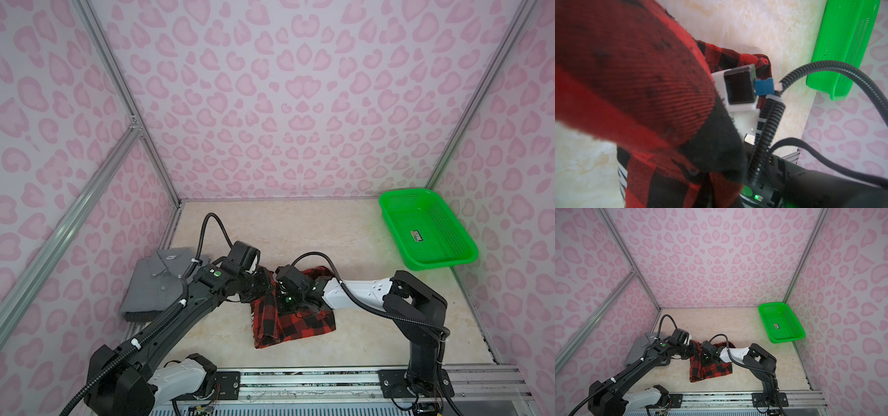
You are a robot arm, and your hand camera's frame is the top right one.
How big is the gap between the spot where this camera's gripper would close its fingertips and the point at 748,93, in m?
0.066

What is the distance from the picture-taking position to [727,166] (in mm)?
63

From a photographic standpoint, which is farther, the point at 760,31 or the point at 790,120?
the point at 790,120

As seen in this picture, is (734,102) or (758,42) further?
(758,42)

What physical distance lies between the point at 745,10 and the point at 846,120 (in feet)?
2.167

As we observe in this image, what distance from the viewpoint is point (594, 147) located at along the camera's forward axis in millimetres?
160

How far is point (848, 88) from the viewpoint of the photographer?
517mm

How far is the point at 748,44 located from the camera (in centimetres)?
26.6

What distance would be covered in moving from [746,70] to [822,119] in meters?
0.722

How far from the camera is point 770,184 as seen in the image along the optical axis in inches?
4.68

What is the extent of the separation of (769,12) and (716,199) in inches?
13.89

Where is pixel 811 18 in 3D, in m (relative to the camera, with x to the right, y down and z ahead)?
(0.310, -0.265, 0.385)

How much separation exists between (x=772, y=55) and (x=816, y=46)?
263mm

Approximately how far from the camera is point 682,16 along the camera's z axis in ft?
0.591

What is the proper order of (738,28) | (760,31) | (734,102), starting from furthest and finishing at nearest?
(760,31), (738,28), (734,102)

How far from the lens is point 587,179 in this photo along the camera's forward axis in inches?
6.48

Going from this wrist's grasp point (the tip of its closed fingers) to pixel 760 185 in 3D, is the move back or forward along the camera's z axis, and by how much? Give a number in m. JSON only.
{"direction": "forward", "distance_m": 0.025}

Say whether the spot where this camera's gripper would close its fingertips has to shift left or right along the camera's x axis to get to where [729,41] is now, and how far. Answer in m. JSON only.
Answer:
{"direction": "right", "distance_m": 0.024}

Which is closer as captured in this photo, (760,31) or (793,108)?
(760,31)

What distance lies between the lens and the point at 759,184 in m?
0.119

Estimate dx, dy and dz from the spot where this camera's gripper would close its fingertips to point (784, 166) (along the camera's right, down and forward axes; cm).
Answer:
(7.7, 1.6, 3.9)

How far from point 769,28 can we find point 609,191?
0.442 m

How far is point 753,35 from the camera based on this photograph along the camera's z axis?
0.268 meters

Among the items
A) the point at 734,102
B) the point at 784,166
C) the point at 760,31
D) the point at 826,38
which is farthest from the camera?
the point at 826,38

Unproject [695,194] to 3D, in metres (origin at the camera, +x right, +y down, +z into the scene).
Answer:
(-0.014, 0.056, 0.077)

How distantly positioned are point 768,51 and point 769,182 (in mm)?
289

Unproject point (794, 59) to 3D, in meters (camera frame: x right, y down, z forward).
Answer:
(0.255, -0.139, 0.387)
